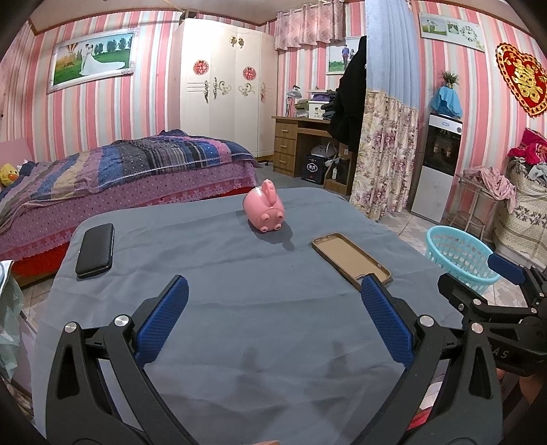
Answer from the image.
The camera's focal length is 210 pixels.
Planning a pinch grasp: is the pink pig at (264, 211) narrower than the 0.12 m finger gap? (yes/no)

yes

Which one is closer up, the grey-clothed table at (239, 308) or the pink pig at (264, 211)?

the grey-clothed table

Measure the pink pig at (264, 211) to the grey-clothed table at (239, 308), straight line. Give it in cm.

19.6 cm

